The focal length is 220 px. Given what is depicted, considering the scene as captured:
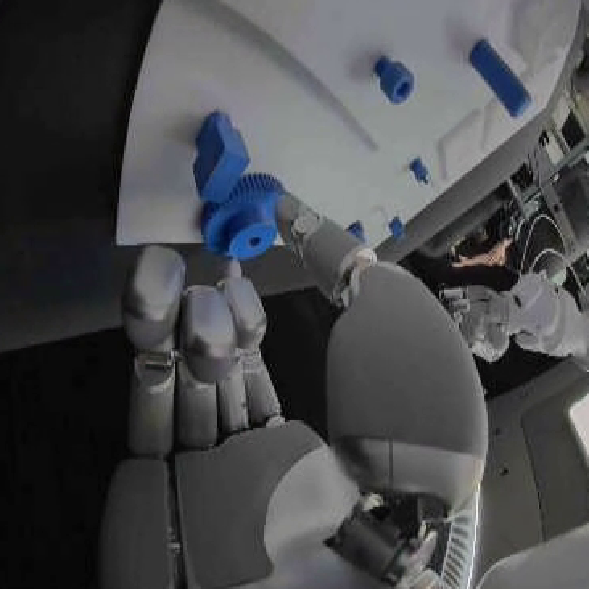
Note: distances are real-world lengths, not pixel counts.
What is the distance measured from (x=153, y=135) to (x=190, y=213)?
5.2 centimetres

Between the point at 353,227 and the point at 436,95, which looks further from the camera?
the point at 353,227

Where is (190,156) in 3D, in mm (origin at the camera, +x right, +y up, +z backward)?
(-49, 53, -88)

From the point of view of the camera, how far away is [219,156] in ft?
0.22

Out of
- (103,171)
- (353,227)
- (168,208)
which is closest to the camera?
(103,171)

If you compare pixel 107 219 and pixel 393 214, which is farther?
pixel 393 214

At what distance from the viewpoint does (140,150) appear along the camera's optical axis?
0.232 feet

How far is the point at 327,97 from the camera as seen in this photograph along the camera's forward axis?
9.3 cm

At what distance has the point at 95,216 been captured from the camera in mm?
92

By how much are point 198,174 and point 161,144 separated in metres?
0.02

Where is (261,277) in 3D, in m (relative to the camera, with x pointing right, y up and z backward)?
(-0.043, 0.018, -0.282)

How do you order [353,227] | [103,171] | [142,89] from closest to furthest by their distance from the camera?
[142,89] < [103,171] < [353,227]

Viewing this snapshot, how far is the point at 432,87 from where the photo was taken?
103 millimetres

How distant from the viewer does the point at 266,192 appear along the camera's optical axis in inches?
4.59

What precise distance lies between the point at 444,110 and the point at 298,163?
0.416ft

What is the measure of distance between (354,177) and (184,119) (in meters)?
0.14

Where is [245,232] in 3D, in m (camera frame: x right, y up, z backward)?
(-0.028, 0.029, -0.121)

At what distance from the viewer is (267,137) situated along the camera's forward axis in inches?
3.95

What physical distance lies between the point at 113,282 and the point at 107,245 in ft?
0.13

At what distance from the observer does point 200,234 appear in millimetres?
140

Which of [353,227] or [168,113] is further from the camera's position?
[353,227]

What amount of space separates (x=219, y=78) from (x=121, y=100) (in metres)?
0.04

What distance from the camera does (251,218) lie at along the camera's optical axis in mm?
119
